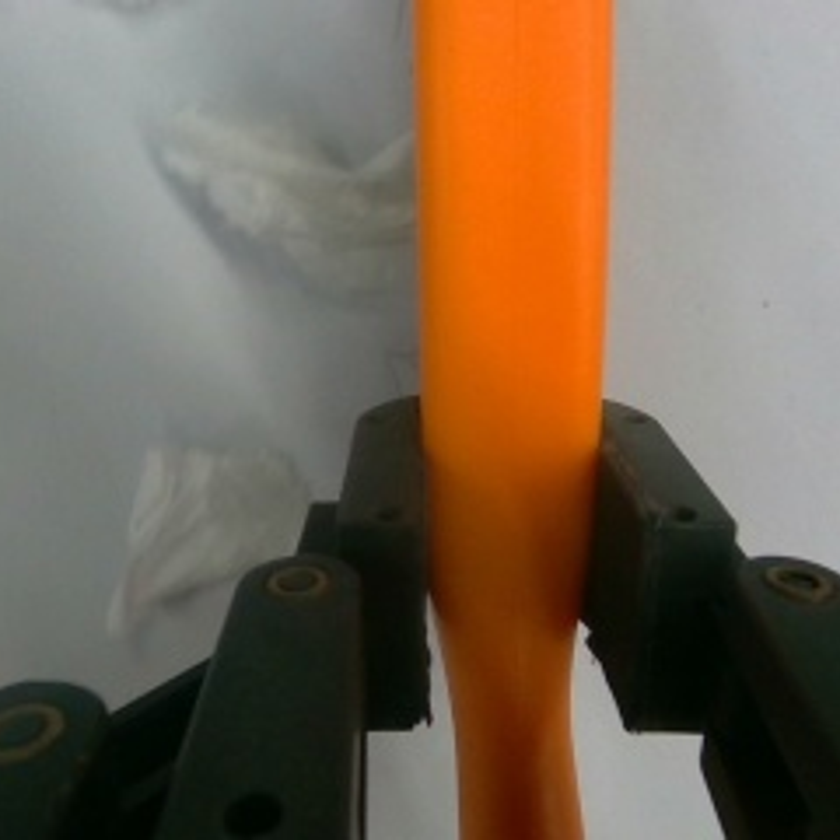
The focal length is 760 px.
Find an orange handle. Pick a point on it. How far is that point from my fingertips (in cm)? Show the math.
Where the fingertips would meet: at (492, 463), depth ≈ 11.2 cm
Orange handle: at (512, 54), depth ≈ 7.9 cm
Forward = object depth − fingertip depth = 7.9 − 11.2 = -3.3 cm
Right of the fingertips ≈ -0.1 cm
Down from the fingertips ≈ -4.4 cm
Straight-line distance = √(forward² + right² + down²) = √((-3.3)² + (-0.1)² + (-4.4)²) = 5.5 cm
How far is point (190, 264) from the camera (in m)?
0.148
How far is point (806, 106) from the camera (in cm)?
17.5
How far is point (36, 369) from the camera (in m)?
0.143
